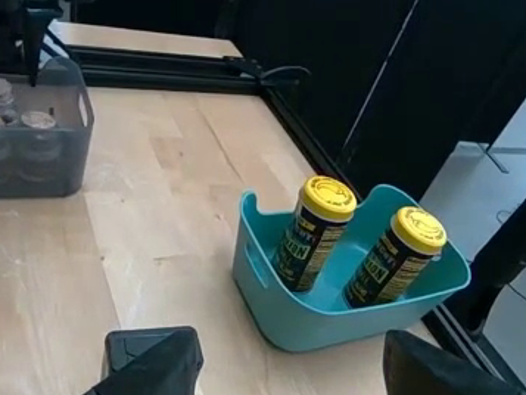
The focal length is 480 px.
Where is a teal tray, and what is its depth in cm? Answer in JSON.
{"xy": [308, 320], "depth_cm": 37.0}
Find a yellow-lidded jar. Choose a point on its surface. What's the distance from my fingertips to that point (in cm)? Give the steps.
Where the fingertips would meet: pixel (289, 346), depth ≈ 10.9 cm
Yellow-lidded jar: pixel (324, 208), depth ≈ 39.4 cm
Forward = object depth − fingertip depth = 39.4 − 10.9 = 28.5 cm
Right of the fingertips ≈ 5.7 cm
Down from the fingertips ≈ -6.5 cm
Total distance = √(forward² + right² + down²) = √(28.5² + 5.7² + (-6.5)²) = 29.8 cm
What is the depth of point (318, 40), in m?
1.40
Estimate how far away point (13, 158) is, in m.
0.43
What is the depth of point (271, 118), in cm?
70.0
